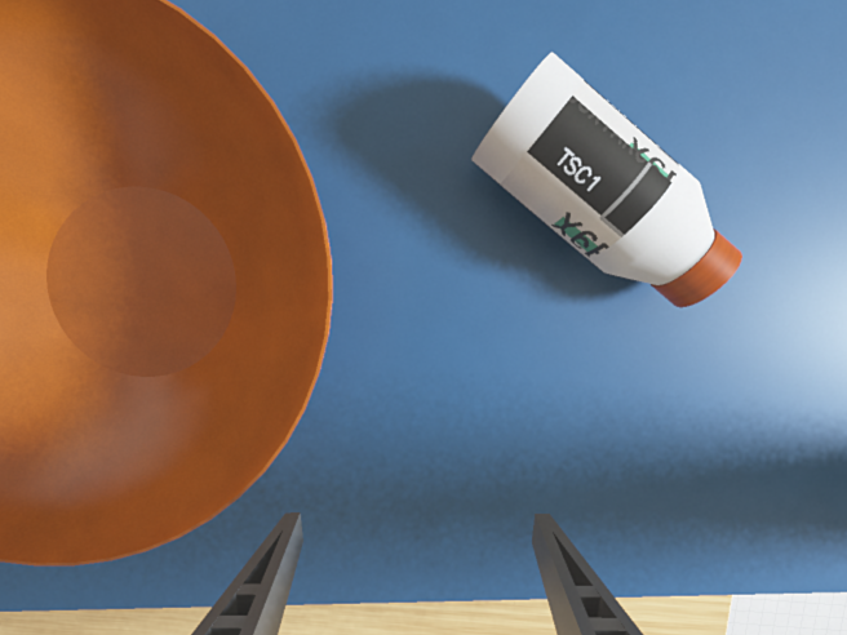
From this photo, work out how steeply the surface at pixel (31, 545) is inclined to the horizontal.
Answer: 80°
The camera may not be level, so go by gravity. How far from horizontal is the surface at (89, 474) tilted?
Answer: 48°
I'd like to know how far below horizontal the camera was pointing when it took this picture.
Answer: 86°
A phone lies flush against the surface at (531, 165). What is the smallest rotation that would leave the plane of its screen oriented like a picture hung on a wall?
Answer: 43°
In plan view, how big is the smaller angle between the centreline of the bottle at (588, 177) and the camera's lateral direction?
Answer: 39°
